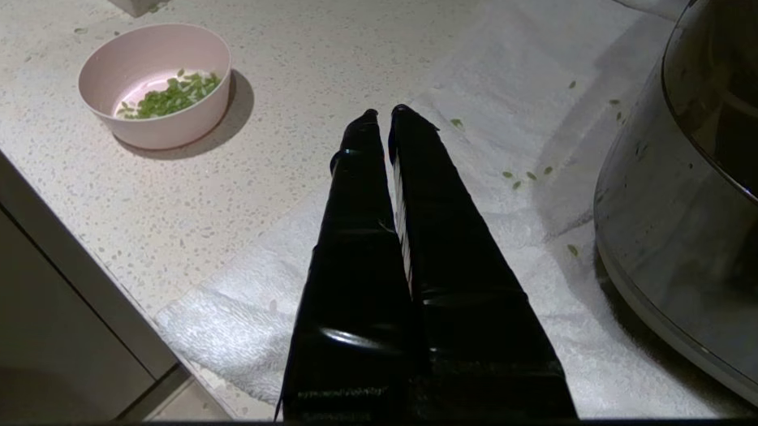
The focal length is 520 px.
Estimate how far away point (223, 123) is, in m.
0.435
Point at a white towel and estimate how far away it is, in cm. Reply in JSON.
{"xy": [539, 83], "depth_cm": 45.3}
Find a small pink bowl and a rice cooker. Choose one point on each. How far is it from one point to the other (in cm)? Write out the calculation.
Small pink bowl: pixel (131, 66), depth ≈ 45.4 cm
Rice cooker: pixel (734, 186), depth ≈ 19.0 cm
Difference across the image ≈ 34.2 cm
Depth difference = 45.4 - 19.0 = 26.4 cm
Total distance = sqrt(difference across the image^2 + depth difference^2) = sqrt(34.2^2 + 26.4^2) = 43.2 cm
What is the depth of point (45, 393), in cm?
79.1
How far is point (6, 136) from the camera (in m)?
0.429
